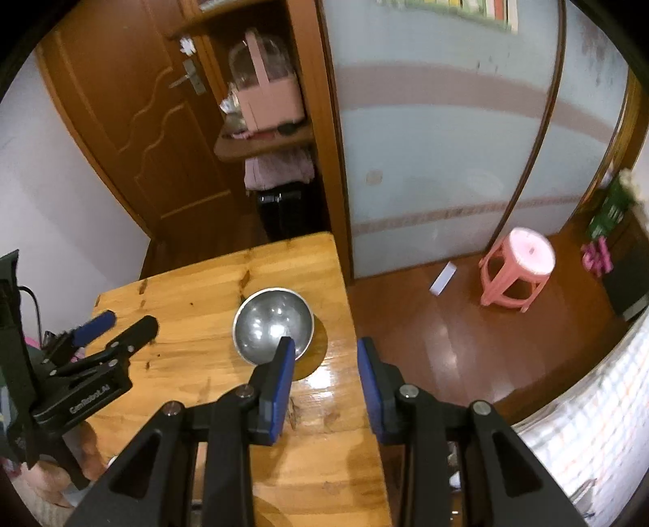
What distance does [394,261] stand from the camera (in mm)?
1073

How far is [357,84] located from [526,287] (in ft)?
3.921

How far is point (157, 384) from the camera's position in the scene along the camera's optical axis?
33.4 centimetres

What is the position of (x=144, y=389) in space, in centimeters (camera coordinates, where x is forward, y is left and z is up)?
(33.0, 33.1, -20.3)

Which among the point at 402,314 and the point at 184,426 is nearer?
the point at 184,426

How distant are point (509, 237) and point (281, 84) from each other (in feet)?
3.216

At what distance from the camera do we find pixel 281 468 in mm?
257

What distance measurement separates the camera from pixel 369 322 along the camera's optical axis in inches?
41.15

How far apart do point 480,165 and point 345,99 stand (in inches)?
20.00

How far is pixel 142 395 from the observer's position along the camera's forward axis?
0.324 m

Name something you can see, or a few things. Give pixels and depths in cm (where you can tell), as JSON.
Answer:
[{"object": "checked cloth", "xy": [587, 425]}, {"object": "pink stool", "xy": [517, 264], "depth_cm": 73.7}, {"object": "bowl", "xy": [269, 320], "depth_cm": 33.2}]

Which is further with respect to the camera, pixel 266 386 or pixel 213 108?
pixel 213 108

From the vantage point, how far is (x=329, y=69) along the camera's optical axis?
37.1 cm

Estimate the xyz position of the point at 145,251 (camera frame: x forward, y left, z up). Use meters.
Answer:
(1.360, 1.225, 0.190)

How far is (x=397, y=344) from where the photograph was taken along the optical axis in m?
0.976

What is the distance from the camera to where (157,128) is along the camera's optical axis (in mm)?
847

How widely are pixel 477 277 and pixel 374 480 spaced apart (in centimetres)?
110.8

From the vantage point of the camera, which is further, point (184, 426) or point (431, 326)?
point (431, 326)
